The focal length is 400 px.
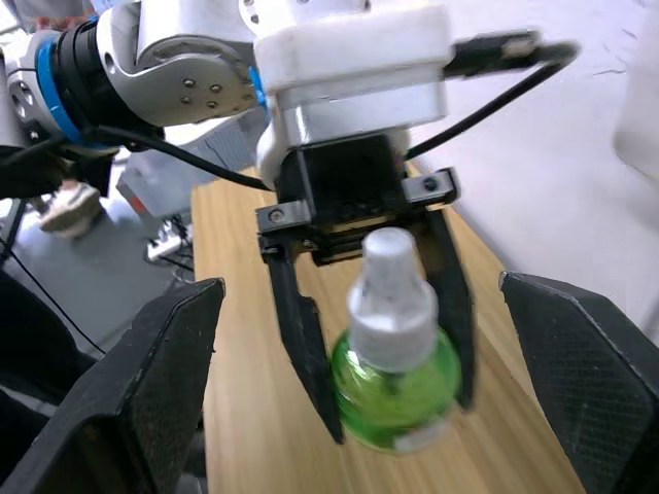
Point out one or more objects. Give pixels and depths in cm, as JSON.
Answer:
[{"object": "bottle", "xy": [395, 386], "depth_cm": 11.9}]

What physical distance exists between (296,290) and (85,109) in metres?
0.16

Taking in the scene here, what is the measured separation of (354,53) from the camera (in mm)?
97

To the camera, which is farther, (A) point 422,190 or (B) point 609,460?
(A) point 422,190

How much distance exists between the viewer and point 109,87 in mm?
200

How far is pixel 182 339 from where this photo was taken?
76 millimetres

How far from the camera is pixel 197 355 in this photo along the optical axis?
0.273ft

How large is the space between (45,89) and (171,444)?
0.696 ft

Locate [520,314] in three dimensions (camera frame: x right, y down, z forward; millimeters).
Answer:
(45, 16, 95)

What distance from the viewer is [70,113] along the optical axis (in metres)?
0.21

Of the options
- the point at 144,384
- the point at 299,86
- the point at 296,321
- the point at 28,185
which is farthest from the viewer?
the point at 28,185

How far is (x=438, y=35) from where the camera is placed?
0.10m

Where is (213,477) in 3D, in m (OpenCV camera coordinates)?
(-0.086, 0.167, 0.293)

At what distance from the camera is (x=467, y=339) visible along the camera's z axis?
139 mm

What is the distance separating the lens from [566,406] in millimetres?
77

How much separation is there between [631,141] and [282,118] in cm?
14.4

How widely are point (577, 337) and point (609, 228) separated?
19.4 centimetres
